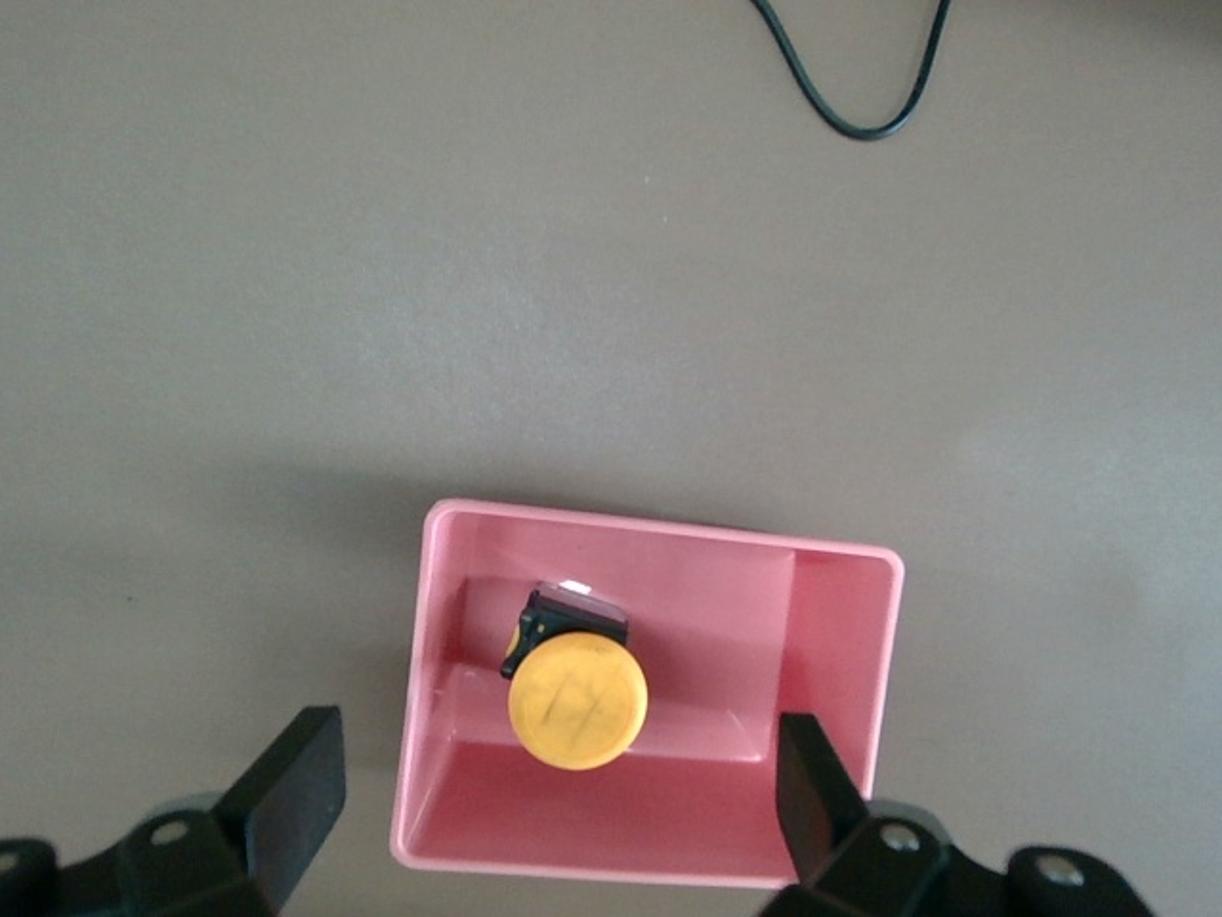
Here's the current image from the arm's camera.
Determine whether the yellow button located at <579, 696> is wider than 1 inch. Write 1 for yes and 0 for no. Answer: 1
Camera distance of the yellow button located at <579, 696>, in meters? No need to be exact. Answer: 0.20 meters
